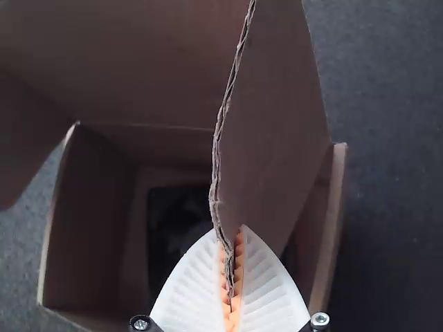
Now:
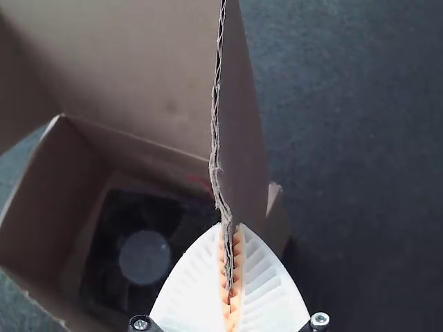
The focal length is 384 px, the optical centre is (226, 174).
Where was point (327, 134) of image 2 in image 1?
[400, 126]
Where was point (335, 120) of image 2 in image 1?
[406, 113]
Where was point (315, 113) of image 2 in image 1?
[388, 105]
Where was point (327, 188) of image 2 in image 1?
[403, 175]
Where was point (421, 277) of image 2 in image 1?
out of view
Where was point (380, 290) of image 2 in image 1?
out of view
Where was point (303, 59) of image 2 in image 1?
[374, 55]
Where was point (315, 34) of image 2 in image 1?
[382, 34]
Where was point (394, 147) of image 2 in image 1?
out of view
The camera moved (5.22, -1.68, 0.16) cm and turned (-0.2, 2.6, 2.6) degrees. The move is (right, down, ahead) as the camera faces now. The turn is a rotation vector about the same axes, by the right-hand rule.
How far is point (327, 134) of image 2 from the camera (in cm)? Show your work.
Same point in image 1: (400, 126)
Lens distortion: too large to triangulate
Depth ≈ 29.7 cm
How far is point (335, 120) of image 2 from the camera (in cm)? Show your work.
Same point in image 1: (406, 113)
Lens distortion: too large to triangulate
Depth ≈ 30.0 cm
